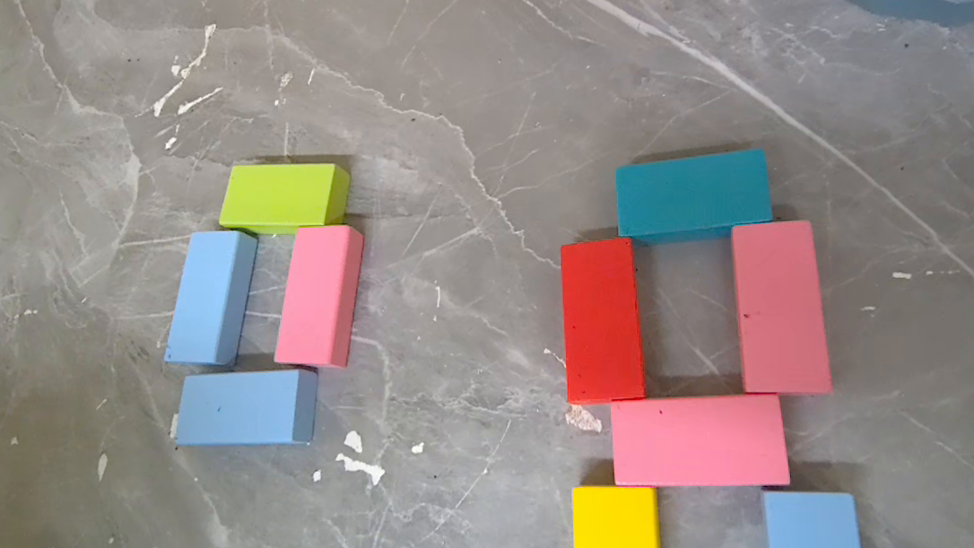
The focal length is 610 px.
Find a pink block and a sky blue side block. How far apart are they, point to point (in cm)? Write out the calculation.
Pink block: at (683, 441), depth ~ 21.8 cm
Sky blue side block: at (223, 251), depth ~ 29.3 cm
Difference across the image ~ 21.2 cm
Depth difference = 29.3 - 21.8 = 7.5 cm
Straight-line distance = sqrt(difference across the image**2 + depth difference**2) = sqrt(21.2**2 + 7.5**2) = 22.5 cm
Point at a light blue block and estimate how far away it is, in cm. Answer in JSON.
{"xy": [235, 408], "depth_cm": 26.7}
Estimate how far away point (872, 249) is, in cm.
23.4
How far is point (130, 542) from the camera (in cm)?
27.5
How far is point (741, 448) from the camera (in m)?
0.213
